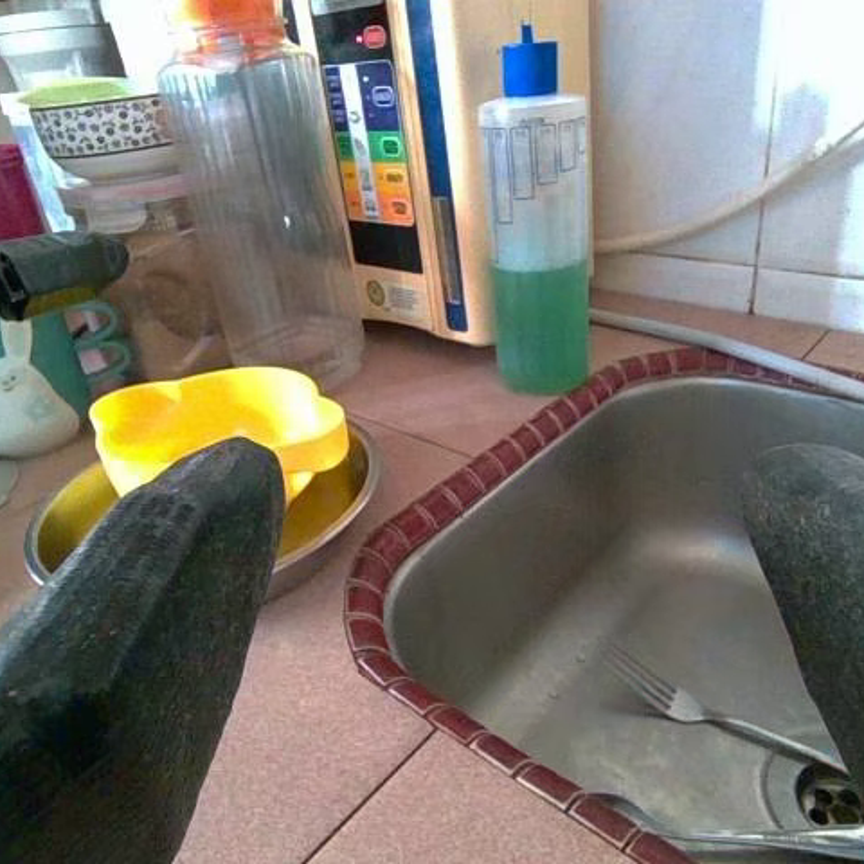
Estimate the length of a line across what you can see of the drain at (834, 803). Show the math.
Actual size ≈ 2.8 cm
Edges: (834, 771), (834, 825)
Size in the image = 825 - 771 = 54 px
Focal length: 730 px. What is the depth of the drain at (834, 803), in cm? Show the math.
Depth = focal length × actual size / size in the image = 730 × 2.8 / 54 = 37.9 cm
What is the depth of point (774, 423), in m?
0.47
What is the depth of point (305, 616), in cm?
31.2
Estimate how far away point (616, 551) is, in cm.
51.8
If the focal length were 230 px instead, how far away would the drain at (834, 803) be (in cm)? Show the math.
Depth = focal length × actual size / size in the image = 230 × 2.8 / 54 = 11.9 cm
